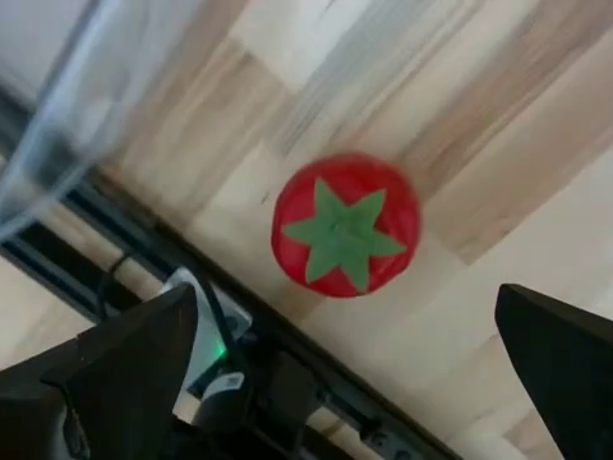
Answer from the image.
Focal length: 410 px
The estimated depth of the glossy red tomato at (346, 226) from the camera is 16.4 cm.
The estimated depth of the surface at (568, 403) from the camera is 8.1 cm.
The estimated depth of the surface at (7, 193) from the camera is 22.1 cm.
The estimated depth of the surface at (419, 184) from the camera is 21.7 cm.
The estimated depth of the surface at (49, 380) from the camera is 6.1 cm.
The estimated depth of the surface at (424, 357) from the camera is 25.4 cm.
